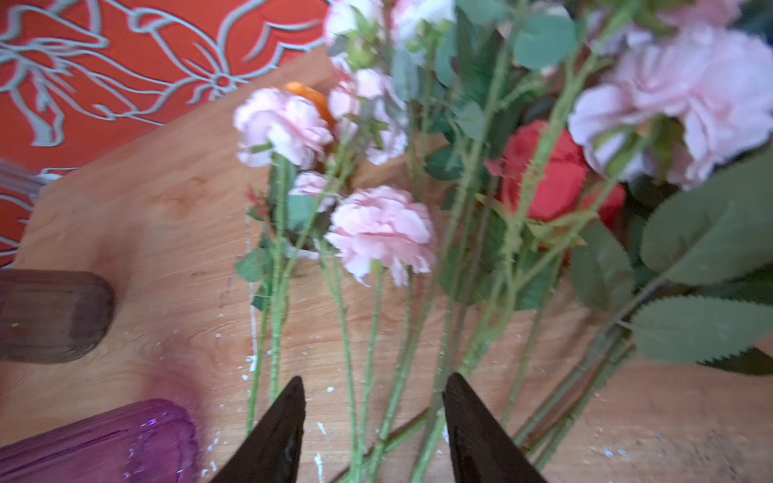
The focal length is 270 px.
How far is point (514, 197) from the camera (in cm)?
17.1
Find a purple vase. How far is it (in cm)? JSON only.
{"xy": [133, 445], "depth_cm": 21.2}
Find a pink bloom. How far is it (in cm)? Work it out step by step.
Location: (382, 228)
Opposite edges: (325, 236), (434, 236)
Apparent size = 434 - 325 = 109 px
Actual size ≈ 7.4 cm
Distance from the camera = focal length × actual size / apparent size = 270 × 7.4 / 109 = 18.3 cm
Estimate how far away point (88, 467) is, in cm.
18.7
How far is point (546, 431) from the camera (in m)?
0.165
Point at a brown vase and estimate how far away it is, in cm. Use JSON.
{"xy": [57, 292], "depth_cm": 30.7}
